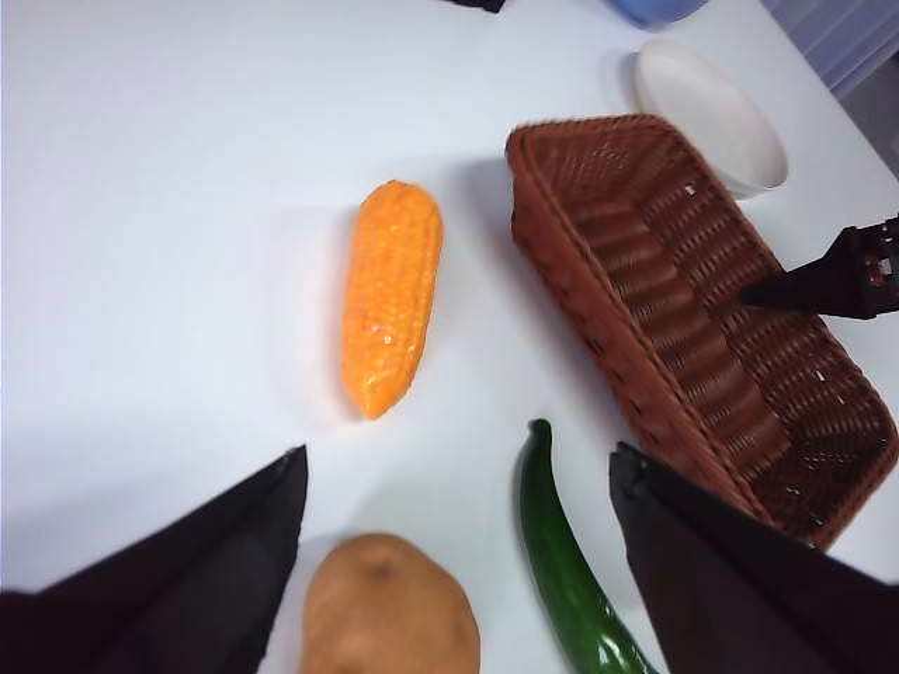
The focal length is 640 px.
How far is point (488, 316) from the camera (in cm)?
39.6
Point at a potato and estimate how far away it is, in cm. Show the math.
Location: (391, 611)
Opposite edges: (305, 603), (469, 603)
Apparent size = 469 - 305 = 164 px
Real size ≈ 5.9 cm
Distance from the camera = focal length · real size / apparent size = 640 · 5.9 / 164 = 23.0 cm
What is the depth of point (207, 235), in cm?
33.1
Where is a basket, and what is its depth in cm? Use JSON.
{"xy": [660, 323], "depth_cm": 43.6}
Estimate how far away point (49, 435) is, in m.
0.253
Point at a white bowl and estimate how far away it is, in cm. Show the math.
Location: (710, 114)
Opposite edges: (639, 51), (782, 183)
Apparent size = √((782 - 639)² + (183 - 51)²) = 195 px
Real size ≈ 20.0 cm
Distance from the camera = focal length · real size / apparent size = 640 · 20.0 / 195 = 65.6 cm
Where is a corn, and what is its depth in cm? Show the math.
Location: (391, 295)
Opposite edges: (343, 293), (432, 308)
Apparent size = √((432 - 343)² + (308 - 293)²) = 90 px
Real size ≈ 4.4 cm
Distance from the camera = focal length · real size / apparent size = 640 · 4.4 / 90 = 31.3 cm
